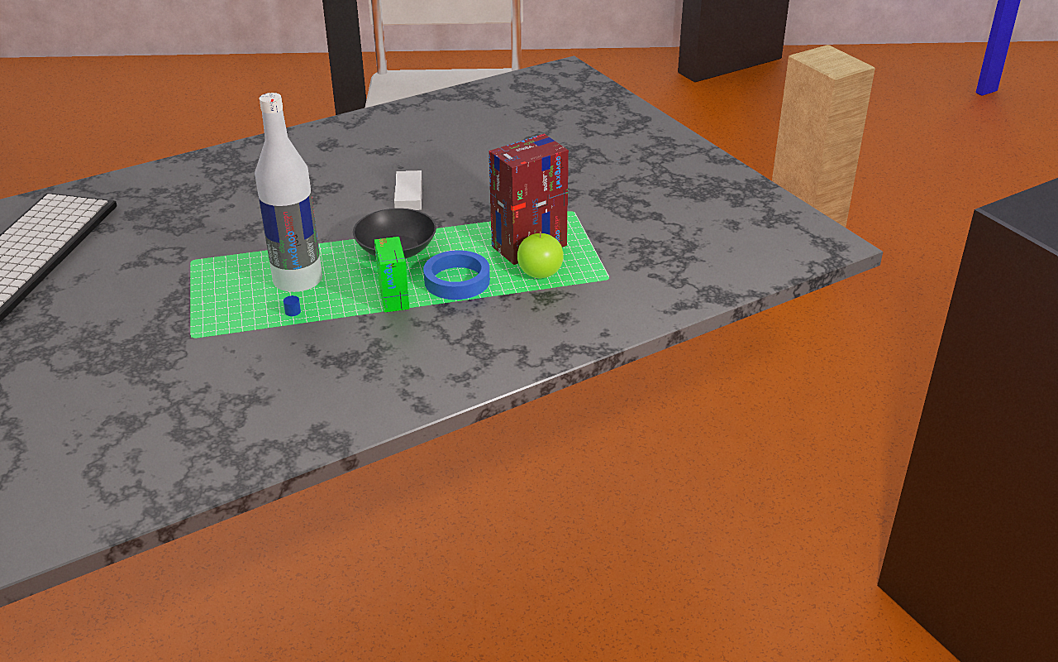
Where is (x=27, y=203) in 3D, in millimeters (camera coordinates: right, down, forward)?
(-857, -217, 1959)

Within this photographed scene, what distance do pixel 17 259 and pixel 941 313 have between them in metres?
2.30

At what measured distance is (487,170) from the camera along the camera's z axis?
80.41 inches

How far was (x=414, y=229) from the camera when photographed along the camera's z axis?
1.86m

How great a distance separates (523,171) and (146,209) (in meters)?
0.68

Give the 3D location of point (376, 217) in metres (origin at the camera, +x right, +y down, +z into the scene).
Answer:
(-0.247, -0.184, 1.855)

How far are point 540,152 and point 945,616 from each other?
3.913 ft

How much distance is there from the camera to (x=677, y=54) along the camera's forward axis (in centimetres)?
447.6

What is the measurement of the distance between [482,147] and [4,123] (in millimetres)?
2625

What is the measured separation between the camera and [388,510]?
2493 mm

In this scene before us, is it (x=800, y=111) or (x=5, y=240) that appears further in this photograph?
(x=800, y=111)

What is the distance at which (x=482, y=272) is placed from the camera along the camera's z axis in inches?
68.29

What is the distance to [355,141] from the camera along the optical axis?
7.007ft

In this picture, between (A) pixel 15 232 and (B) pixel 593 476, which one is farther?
(B) pixel 593 476

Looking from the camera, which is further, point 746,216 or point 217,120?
point 217,120

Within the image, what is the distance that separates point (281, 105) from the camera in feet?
5.23

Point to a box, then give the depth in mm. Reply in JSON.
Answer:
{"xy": [527, 193], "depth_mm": 1734}

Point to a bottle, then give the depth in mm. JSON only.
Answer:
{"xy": [286, 204], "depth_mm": 1650}

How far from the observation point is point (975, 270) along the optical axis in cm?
182.8
